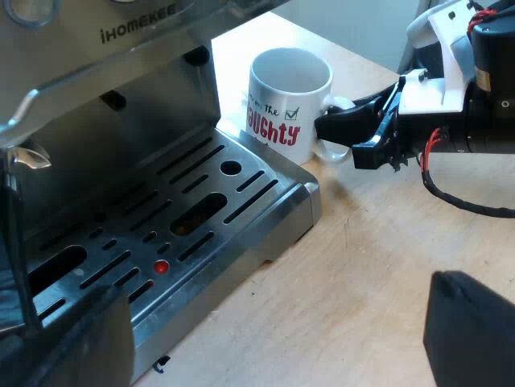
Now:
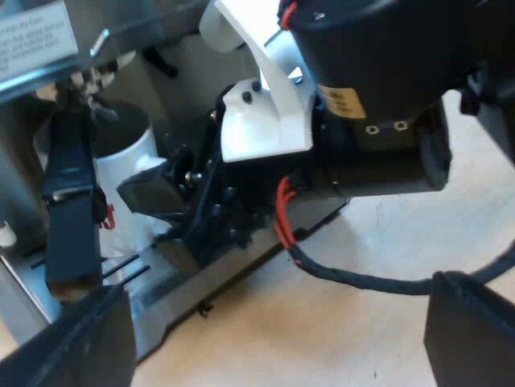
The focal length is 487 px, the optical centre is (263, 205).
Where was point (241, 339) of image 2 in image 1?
out of view
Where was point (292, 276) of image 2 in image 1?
[258, 315]
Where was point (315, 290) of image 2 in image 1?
[284, 331]
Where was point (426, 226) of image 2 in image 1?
[396, 246]
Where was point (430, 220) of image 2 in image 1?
[401, 239]
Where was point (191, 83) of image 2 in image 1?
[135, 92]
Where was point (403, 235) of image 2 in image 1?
[374, 259]
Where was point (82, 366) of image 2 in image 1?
on the gripper
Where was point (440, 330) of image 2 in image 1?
on the gripper
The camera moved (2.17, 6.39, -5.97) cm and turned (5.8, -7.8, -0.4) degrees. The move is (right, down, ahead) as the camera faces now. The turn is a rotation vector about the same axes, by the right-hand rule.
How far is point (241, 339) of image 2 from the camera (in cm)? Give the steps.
Match in image 1: out of view, so can't triangulate
Depth by eye ≈ 39.4 cm
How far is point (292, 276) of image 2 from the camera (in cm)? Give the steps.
Match in image 1: (258, 315)
Lens distortion: small
Without the rotation = (258, 315) rotated by (-5.8, 7.8, 0.4) degrees = (325, 370)
Shift in y = 370 − 276 = 94 px
Pixels from centre = 370 − 205 = 165 px
Depth = (focal length × move down − pixels from centre × move ahead) ÷ shift = (487 × 6.39 − 165 × (-5.97)) ÷ 94 = (3111.93 − (-985.05)) ÷ 94 = 4096.98 ÷ 94 = 43.6 cm
